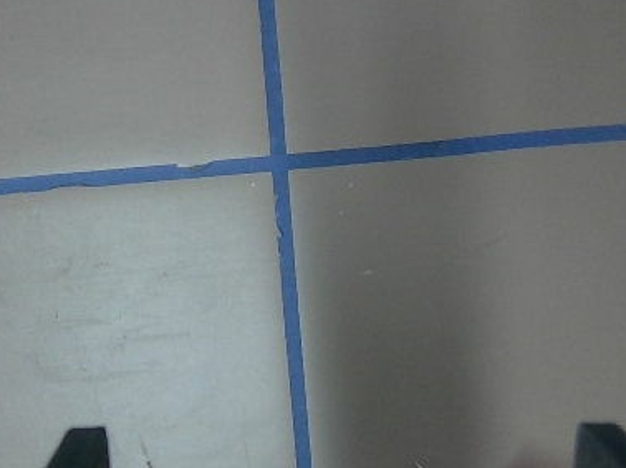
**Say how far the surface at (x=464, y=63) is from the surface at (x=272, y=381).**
233 millimeters.

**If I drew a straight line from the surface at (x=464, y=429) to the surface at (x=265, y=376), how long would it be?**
134 millimeters.

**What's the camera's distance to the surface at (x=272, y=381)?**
500 millimeters.

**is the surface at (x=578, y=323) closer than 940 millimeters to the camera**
Yes.

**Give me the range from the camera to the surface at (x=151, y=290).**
490 millimeters.

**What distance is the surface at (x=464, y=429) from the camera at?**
507 millimeters.

